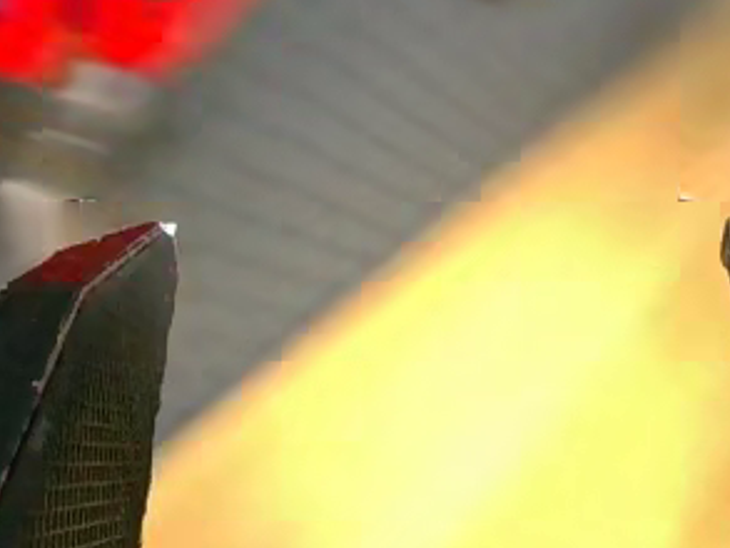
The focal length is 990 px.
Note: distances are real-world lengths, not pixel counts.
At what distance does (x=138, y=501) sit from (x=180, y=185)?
273 mm

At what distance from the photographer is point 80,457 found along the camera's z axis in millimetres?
75

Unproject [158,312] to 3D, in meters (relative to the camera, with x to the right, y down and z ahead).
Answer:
(-0.021, 0.004, 0.099)

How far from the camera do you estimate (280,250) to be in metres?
0.419

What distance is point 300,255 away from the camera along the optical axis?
1.410 ft

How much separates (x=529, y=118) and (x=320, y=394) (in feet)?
0.695

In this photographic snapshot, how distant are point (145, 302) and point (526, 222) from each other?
389mm

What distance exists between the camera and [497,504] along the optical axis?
1.236 ft

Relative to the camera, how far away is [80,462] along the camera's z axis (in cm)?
7.5

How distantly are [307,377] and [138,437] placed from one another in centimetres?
32.3

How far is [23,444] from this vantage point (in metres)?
0.066

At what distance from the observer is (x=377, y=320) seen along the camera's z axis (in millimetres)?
431

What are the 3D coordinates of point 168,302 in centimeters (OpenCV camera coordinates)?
(-2.0, 0.3, 10.2)

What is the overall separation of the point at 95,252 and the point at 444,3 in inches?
14.25

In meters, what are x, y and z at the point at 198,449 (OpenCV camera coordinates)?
(-0.065, 0.068, 0.392)

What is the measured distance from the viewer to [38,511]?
2.67 inches

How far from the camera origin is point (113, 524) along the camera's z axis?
0.269ft
